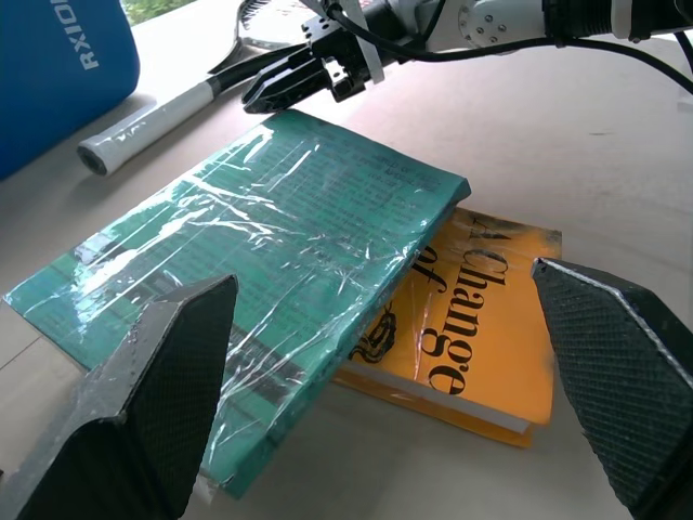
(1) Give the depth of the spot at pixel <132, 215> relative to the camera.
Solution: ~261 mm
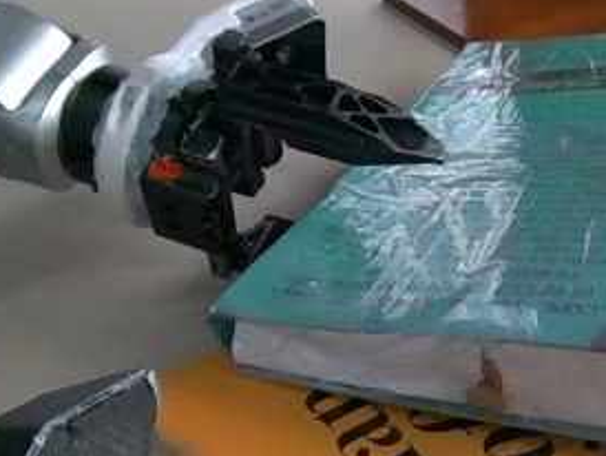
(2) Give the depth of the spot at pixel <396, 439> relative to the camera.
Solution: ~258 mm
